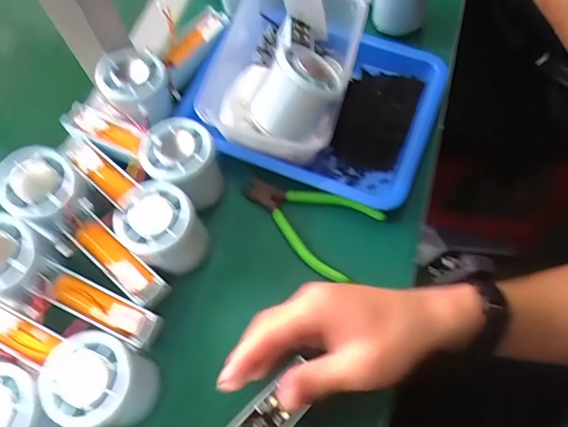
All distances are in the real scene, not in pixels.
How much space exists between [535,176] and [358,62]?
65.6 cm

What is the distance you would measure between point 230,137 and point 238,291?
0.14 metres

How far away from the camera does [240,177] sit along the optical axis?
394mm

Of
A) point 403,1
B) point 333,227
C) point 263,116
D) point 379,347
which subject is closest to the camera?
point 379,347

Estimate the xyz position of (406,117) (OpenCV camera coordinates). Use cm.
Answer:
(11.8, -9.2, 42.0)

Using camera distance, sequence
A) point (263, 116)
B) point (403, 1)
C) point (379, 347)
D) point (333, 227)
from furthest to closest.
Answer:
point (403, 1) → point (333, 227) → point (263, 116) → point (379, 347)

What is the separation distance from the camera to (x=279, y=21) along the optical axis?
0.44m

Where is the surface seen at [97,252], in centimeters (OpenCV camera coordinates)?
(-14.8, 3.1, 34.9)

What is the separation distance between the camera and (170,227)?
32.2 cm

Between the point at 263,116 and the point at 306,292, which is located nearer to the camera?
the point at 306,292

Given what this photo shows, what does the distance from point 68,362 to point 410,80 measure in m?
0.38

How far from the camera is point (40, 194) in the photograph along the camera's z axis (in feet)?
1.10

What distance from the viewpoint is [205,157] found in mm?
349

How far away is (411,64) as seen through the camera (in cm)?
43.1

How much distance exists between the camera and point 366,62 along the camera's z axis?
44.2 centimetres

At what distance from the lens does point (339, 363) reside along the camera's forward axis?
0.898ft

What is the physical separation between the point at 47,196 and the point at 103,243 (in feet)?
0.18

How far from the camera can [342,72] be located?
0.45m

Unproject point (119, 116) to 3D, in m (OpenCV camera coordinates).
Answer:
(-0.144, -0.085, 0.383)

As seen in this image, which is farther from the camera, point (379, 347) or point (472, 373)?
point (472, 373)

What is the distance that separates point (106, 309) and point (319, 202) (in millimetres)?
193

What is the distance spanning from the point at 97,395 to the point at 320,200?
22.4 centimetres

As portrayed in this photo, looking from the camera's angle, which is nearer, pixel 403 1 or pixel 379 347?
pixel 379 347
